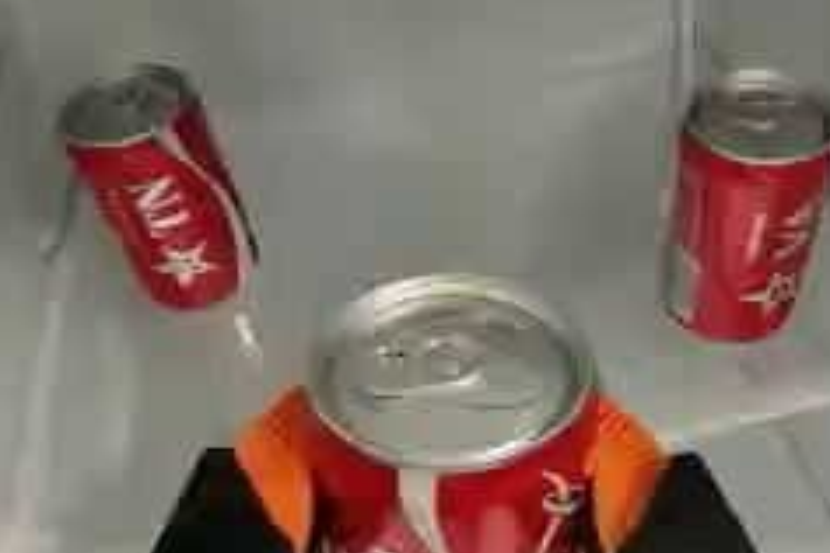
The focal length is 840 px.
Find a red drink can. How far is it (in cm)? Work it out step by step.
Location: (450, 386)
Edge pixels: (330, 514), (576, 514)
Apparent span = 576 - 330 = 246 px
Real span: about 4.6 cm
Depth = focal length * real span / apparent span = 840 * 4.6 / 246 = 15.7 cm
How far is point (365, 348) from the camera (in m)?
0.163
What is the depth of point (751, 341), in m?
0.358
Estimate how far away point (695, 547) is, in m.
0.132
